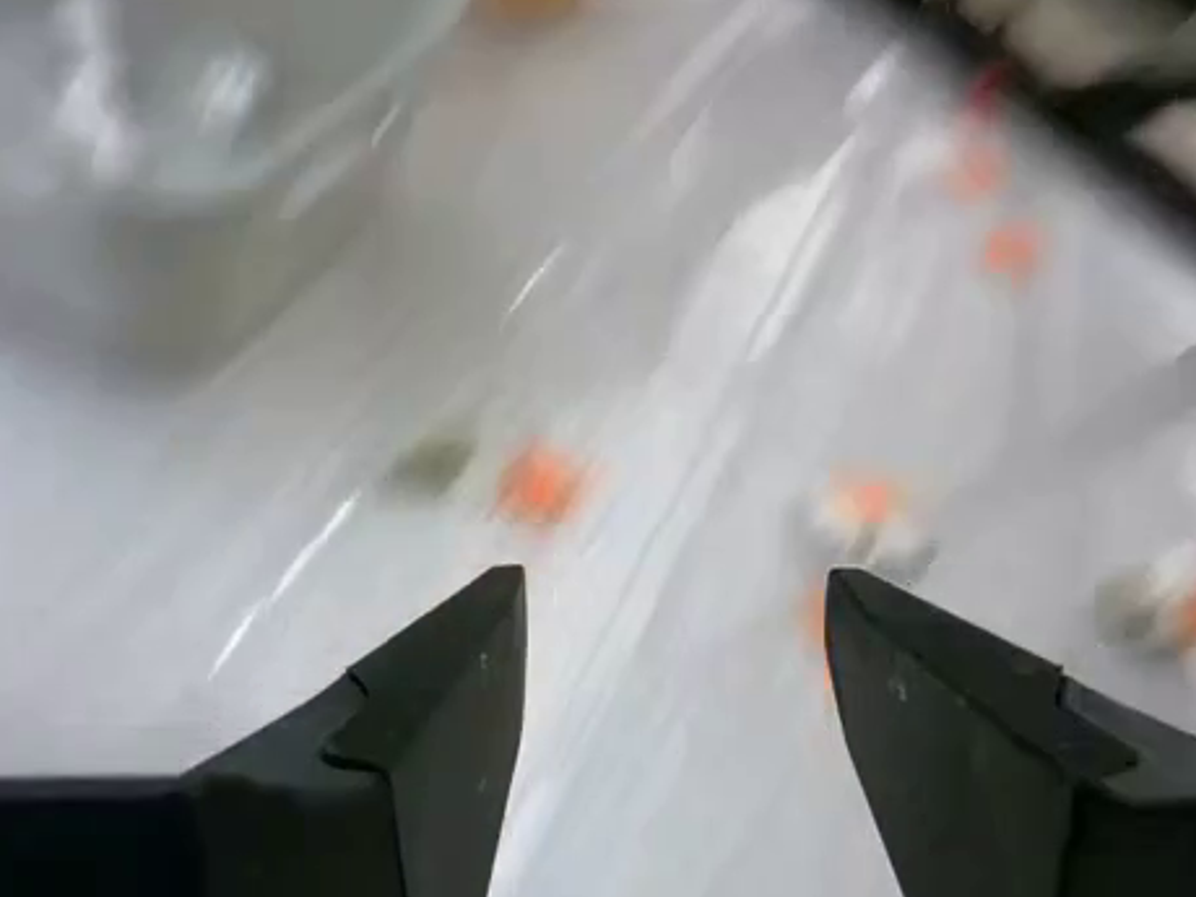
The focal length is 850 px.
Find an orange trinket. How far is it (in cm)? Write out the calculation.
Position in the image: (539, 482)
Opposite edges: (503, 473), (579, 499)
Apparent size = √((579 - 503)² + (499 - 473)²) = 80 px
Actual size ≈ 2.6 cm
Depth = focal length × actual size / apparent size = 850 × 2.6 / 80 = 27.6 cm
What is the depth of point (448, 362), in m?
0.275
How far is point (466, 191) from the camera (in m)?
0.313
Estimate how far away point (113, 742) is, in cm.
19.1
